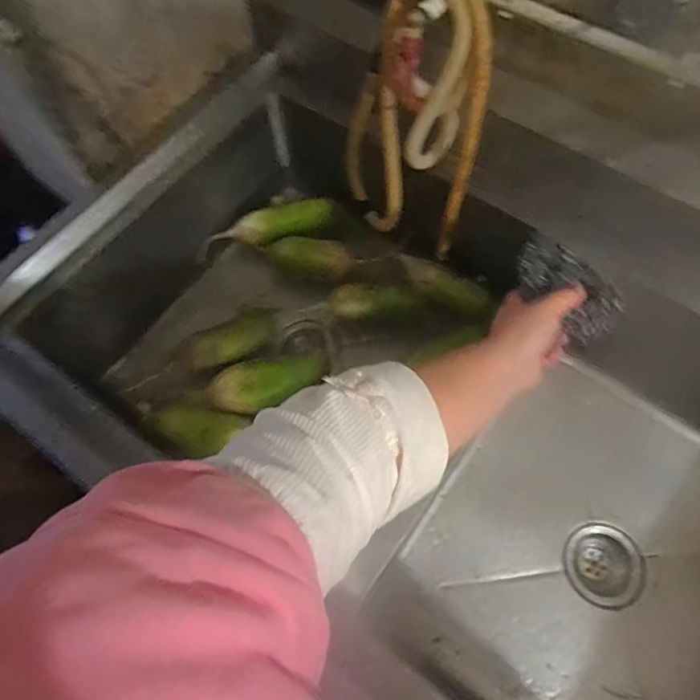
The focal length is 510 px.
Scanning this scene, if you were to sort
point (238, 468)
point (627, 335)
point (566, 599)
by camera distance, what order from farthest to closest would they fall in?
point (627, 335), point (566, 599), point (238, 468)

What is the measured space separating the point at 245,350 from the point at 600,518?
59.8cm

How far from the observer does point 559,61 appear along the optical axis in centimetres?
57.8

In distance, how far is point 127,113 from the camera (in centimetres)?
70.9

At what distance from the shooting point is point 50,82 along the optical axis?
615mm

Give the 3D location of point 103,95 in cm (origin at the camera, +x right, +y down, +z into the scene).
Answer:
(-31.9, -33.1, 66.7)

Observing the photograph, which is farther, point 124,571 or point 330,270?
point 330,270

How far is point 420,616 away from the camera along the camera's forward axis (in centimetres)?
70.8

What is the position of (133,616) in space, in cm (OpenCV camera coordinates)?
(-7.2, 8.8, 17.1)

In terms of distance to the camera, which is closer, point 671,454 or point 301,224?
point 671,454

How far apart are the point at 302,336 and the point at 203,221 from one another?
0.25 metres

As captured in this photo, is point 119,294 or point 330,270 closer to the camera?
point 119,294

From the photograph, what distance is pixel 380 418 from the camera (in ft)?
1.17

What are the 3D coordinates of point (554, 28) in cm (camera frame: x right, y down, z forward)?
(21.8, -34.3, 54.8)

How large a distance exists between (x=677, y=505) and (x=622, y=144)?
1.699 feet

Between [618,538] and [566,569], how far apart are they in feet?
0.31

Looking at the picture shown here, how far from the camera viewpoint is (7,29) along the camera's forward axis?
548 mm

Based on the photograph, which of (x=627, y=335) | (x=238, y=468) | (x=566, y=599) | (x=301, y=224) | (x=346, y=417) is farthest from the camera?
(x=301, y=224)

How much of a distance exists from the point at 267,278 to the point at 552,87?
1.972 feet

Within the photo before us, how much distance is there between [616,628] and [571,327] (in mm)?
479

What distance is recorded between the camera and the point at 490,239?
81.5cm

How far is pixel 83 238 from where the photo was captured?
0.70 m

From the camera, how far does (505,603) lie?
2.372 feet
